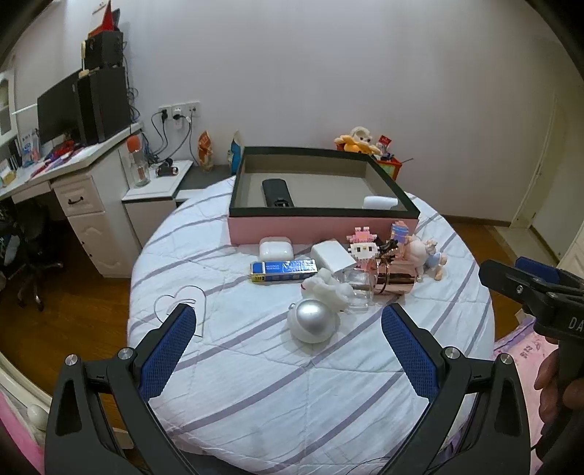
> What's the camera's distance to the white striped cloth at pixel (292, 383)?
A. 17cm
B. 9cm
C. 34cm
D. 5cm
A.
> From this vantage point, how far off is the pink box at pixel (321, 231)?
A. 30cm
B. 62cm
A.
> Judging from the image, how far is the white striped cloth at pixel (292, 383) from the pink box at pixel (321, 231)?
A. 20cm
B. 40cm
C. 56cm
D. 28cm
A.
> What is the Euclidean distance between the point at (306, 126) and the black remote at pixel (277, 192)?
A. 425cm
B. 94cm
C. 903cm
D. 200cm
B.
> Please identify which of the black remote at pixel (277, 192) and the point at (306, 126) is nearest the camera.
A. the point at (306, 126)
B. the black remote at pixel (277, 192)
B.
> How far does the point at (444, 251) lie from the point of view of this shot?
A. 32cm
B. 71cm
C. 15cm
A.
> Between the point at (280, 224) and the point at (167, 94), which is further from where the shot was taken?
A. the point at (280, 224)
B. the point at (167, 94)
B.
